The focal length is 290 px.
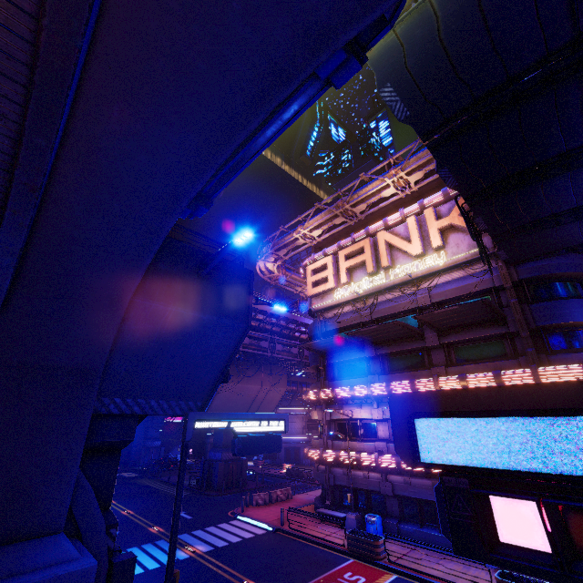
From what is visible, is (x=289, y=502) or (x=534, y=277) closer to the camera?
(x=534, y=277)

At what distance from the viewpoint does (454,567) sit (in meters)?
14.8

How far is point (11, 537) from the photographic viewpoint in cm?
649

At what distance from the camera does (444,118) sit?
9.32m

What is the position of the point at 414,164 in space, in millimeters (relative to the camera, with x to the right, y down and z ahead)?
(8905, -9168, 21031)

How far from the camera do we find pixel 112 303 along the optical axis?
8406 millimetres

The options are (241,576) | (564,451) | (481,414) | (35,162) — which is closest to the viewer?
(564,451)

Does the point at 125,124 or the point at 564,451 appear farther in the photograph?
the point at 125,124

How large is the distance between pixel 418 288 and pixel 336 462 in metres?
15.0

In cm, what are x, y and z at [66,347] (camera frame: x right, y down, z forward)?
(-616, 154, 800)

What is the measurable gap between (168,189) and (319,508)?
26400 millimetres

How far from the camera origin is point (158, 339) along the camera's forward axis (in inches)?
420

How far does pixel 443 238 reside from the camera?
20922 millimetres

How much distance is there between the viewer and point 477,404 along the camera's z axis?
334 cm

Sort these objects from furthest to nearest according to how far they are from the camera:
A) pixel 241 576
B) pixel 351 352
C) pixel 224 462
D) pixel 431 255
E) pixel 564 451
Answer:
pixel 224 462 > pixel 351 352 > pixel 431 255 > pixel 241 576 > pixel 564 451

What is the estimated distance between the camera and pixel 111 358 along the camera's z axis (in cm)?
1009

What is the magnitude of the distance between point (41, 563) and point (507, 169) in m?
18.2

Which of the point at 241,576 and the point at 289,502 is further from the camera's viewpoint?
the point at 289,502

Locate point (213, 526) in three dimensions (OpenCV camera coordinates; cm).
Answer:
(-580, 1746, 2170)

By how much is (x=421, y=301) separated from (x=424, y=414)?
65.1 ft

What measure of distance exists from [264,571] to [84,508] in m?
11.5

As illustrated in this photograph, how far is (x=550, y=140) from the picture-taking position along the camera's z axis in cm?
1002

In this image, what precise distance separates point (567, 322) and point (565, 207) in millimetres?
6827
